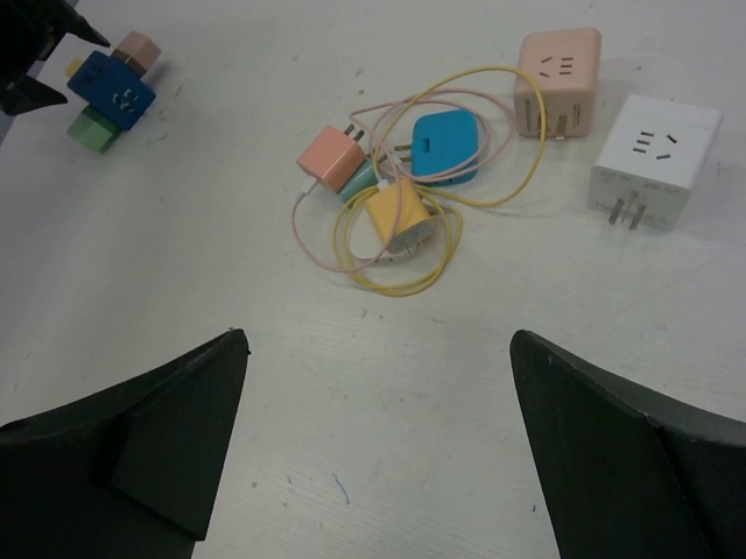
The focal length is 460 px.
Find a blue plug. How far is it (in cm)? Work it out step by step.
Pixel: (105, 80)
Edges: (95, 109), (128, 69)
Apparent size = sqrt((128 - 95)**2 + (109 - 69)**2) = 52 px
Actual size ~ 6.1 cm
Distance = focal length * actual size / apparent size = 460 * 6.1 / 52 = 54.0 cm
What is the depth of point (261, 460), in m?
0.365
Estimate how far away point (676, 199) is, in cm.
28.3
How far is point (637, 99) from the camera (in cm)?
29.8
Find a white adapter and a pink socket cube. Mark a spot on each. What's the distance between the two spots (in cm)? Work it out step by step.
White adapter: pixel (651, 160), depth ~ 28.1 cm
Pink socket cube: pixel (135, 51), depth ~ 53.2 cm
Difference in the image plane ~ 49.7 cm
Depth difference = 53.2 - 28.1 = 25.1 cm
Straight-line distance = sqrt(difference in the image plane**2 + depth difference**2) = sqrt(49.7**2 + 25.1**2) = 55.7 cm
